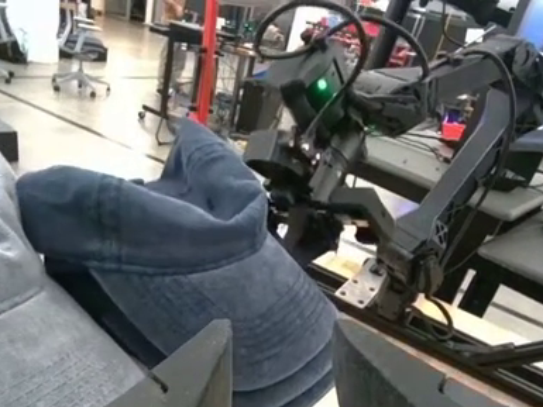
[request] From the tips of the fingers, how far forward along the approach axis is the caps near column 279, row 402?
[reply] That'd be 0.131 meters.
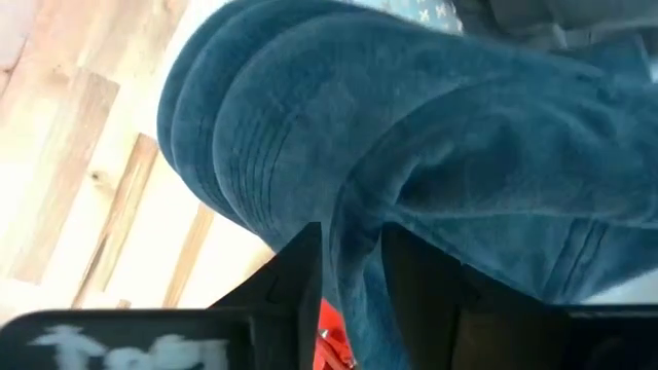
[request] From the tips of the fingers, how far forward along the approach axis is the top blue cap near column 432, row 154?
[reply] That'd be 0.012 meters.
